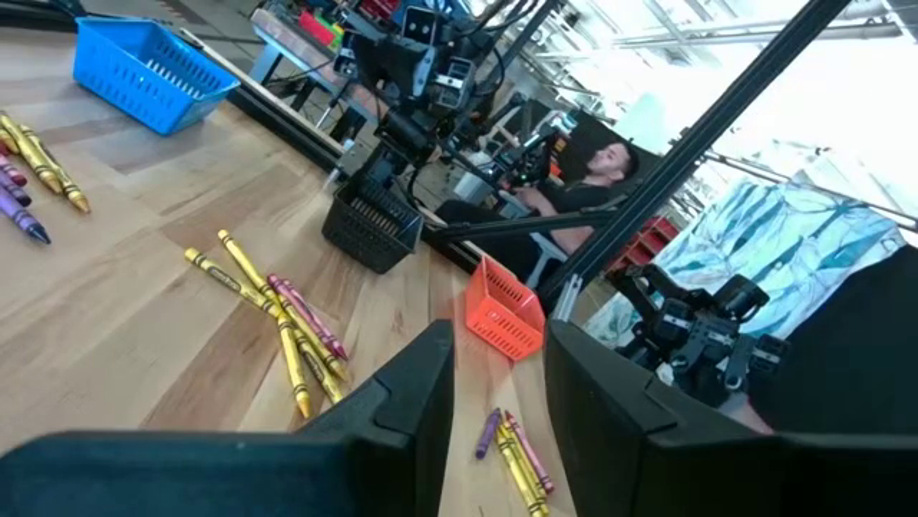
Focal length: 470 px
Question: Is the central crayons at (x=280, y=323) leftward or rightward of the gripper?
Answer: Left!

Question: The central crayons at (x=280, y=323): how far in front of the fingers, along the direction the hand points (millimetres)?
Answer: About 234 millimeters.

